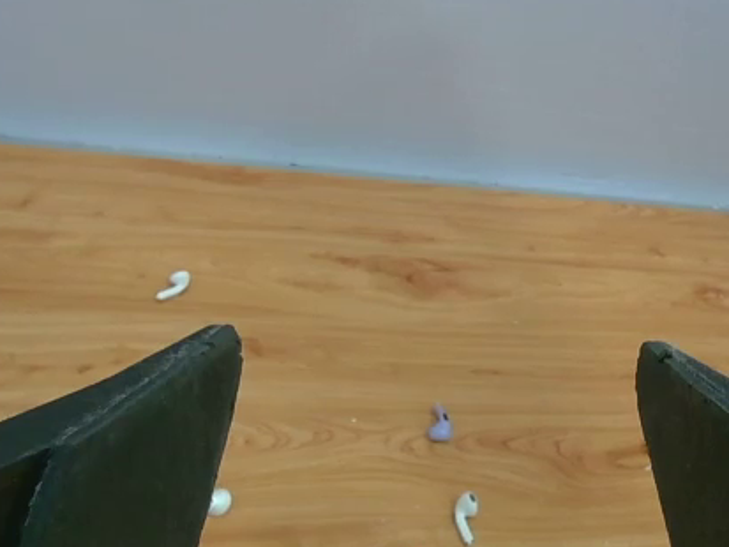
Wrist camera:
the surface at (325, 265) camera distance (cm) ... 61.4
the surface at (73, 182) distance to camera (cm) ... 64.7
camera depth of the surface at (604, 112) (cm) ... 73.4
the surface at (262, 242)/the surface at (106, 313) closer to camera ... surface at (106, 313)
depth order the surface at (578, 330) vs the surface at (698, 228) - farther ... surface at (698, 228)
dist the surface at (698, 228) to the surface at (262, 242) (cm) ... 49.7
line length the surface at (73, 182) to the surface at (106, 313) (cm) ... 17.2
